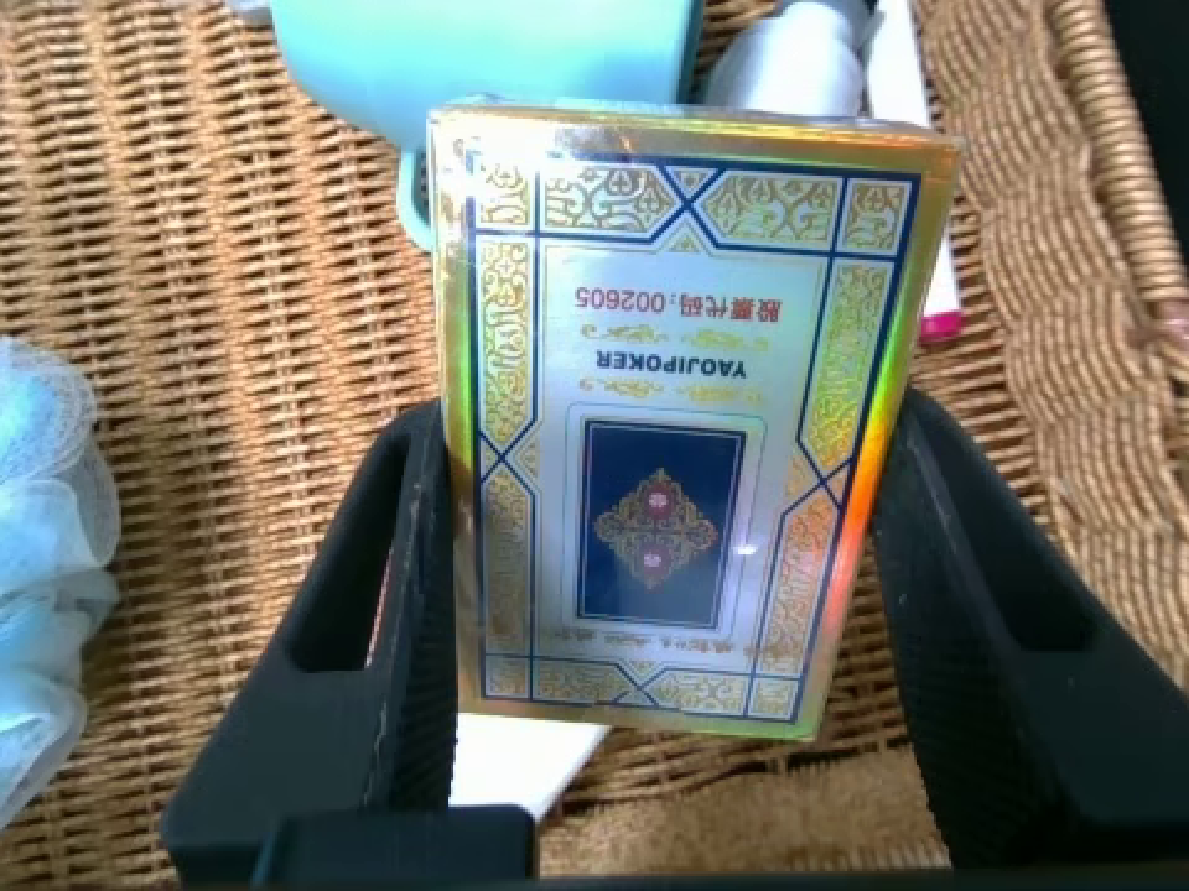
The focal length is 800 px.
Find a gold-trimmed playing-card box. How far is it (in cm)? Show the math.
Location: (665, 424)
Endpoints: (446, 403), (888, 435)
Span in the image = √((888 − 446)² + (435 − 403)²) = 443 px
Actual span ≈ 6.1 cm
Distance from the camera = focal length × actual span ÷ span in the image = 800 × 6.1 ÷ 443 = 11.0 cm
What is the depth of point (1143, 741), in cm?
7.2
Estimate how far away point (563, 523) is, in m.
0.119
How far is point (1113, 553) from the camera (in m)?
0.190
